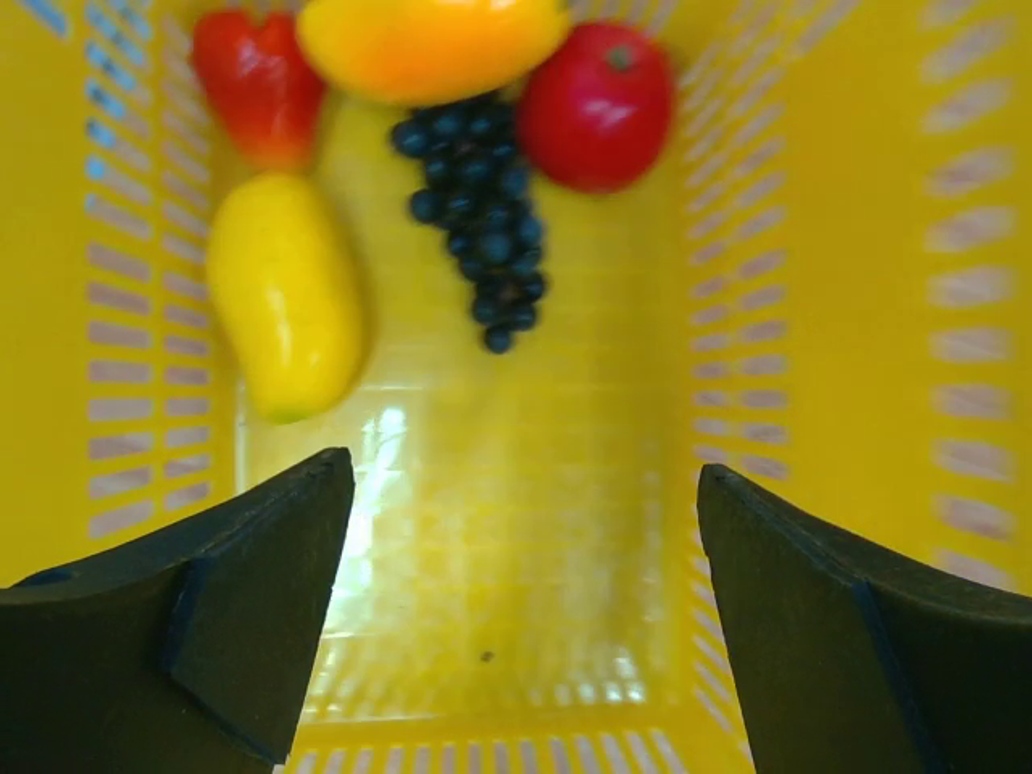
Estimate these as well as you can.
Question: Does nudging the yellow mango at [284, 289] on its right side, as the camera sees it, move it closer or farther, relative to the red toy fruit at [597, 105]?
Answer: farther

Question: Sweeping a sheet leftward across the whole view, which ends up covered last: the red toy fruit at [597, 105] or the yellow mango?
Answer: the yellow mango

